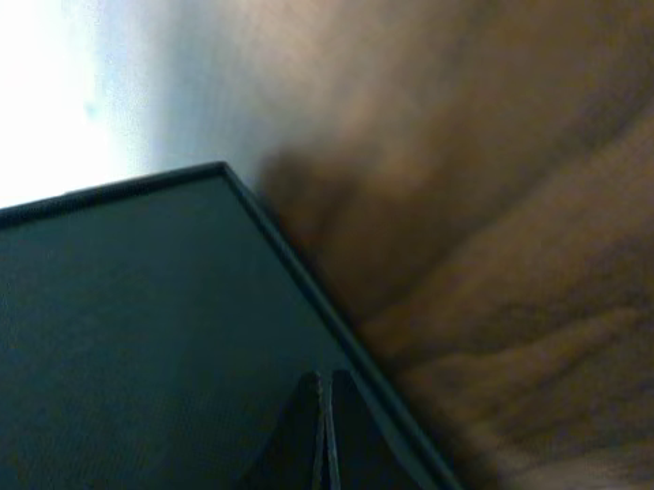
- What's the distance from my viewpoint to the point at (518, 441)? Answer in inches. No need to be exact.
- Roughly 3 inches
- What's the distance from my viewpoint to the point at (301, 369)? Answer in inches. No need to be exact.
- Roughly 4 inches
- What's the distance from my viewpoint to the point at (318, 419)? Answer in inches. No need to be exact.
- Roughly 3 inches
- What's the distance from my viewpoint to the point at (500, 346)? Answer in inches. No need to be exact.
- Roughly 3 inches
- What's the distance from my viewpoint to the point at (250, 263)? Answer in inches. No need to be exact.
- Roughly 4 inches
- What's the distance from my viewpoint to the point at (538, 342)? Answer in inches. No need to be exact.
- Roughly 3 inches
